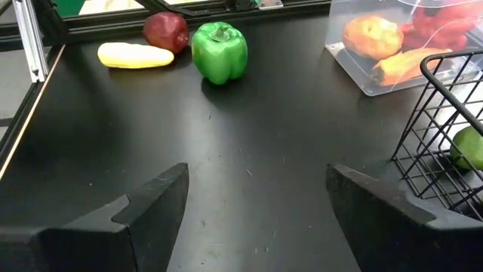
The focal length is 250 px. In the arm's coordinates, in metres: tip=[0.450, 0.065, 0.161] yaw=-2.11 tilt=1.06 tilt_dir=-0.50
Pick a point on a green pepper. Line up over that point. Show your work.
Green pepper: at (219, 42)
Where the gripper would land: (262, 266)
Offset right in the picture: about -0.047 m
Offset up in the picture: about 0.259 m
Picture right, in the arm's axes = (cos(yaw), sin(yaw)) = (cos(-2.11), sin(-2.11)) = (-0.513, -0.858)
Picture up, in the arm's axes = (-sin(yaw), cos(yaw)) = (0.858, -0.513)
Move = offset right * picture right + offset up * picture up = -0.047 * (-0.513, -0.858) + 0.259 * (0.858, -0.513) = (0.246, -0.093) m
New position = tip + move = (0.450, 0.065) + (0.246, -0.093) = (0.696, -0.028) m
Length of the move = sqrt(0.246^2 + (-0.093)^2) = 0.263 m
Lined up to begin with (within 0.02 m)? 0.263 >= 0.02, so no
